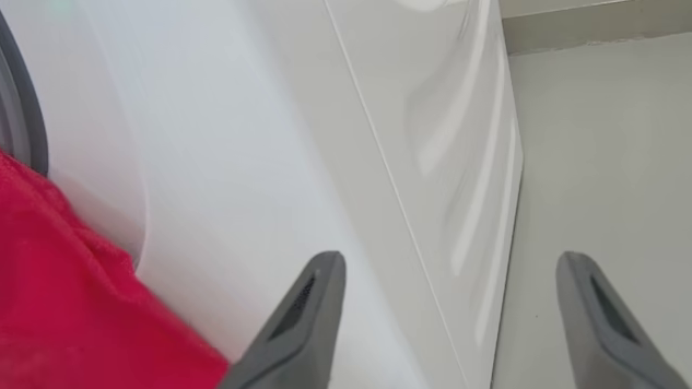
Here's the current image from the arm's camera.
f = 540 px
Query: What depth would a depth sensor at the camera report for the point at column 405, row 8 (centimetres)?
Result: 30 centimetres
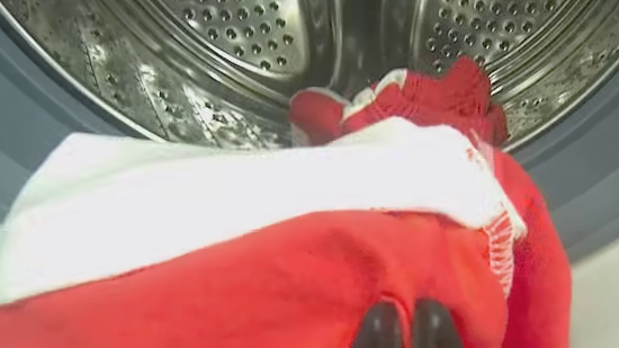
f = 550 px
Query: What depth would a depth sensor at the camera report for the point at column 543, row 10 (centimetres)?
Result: 46 centimetres
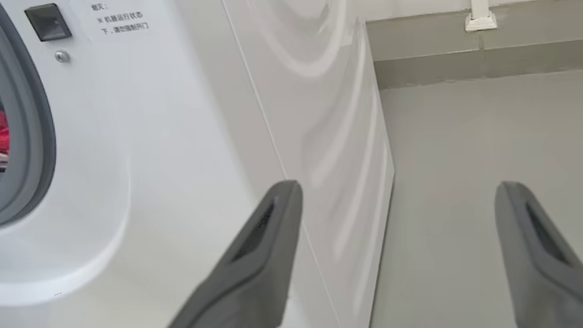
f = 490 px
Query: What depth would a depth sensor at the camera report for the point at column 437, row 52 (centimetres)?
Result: 100 centimetres
